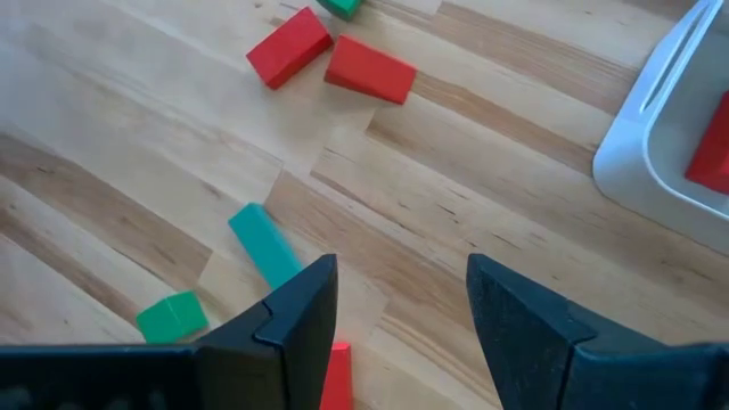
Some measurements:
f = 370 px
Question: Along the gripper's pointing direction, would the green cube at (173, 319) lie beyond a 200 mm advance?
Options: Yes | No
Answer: No

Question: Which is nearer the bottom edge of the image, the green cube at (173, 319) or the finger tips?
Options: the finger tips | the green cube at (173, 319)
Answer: the green cube at (173, 319)

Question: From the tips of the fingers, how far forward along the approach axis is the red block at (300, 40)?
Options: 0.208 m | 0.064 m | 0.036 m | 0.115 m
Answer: 0.208 m

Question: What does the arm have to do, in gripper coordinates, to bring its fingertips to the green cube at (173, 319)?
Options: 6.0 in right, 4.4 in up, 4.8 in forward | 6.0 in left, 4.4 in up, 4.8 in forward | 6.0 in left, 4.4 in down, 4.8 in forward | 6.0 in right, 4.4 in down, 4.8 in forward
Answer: 6.0 in left, 4.4 in down, 4.8 in forward

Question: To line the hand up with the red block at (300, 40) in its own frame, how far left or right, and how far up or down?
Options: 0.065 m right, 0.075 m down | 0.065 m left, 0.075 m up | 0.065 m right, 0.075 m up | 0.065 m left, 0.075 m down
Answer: 0.065 m left, 0.075 m up

